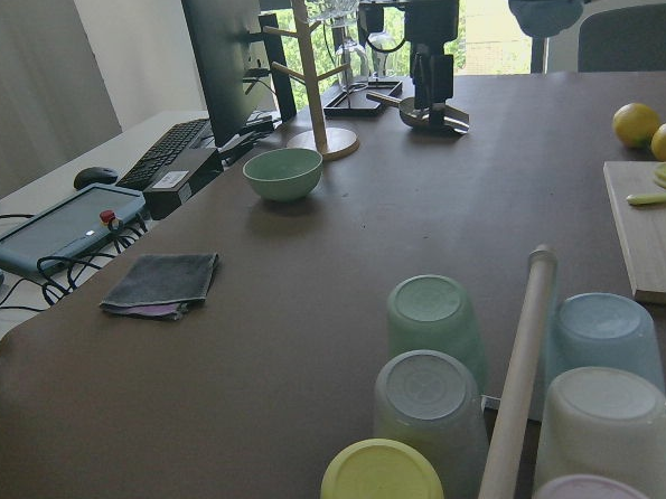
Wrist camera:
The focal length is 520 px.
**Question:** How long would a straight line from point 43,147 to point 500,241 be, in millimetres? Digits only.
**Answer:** 2444

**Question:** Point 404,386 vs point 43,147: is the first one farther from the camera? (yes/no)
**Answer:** No

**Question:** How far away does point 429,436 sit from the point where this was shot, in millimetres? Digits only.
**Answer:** 278

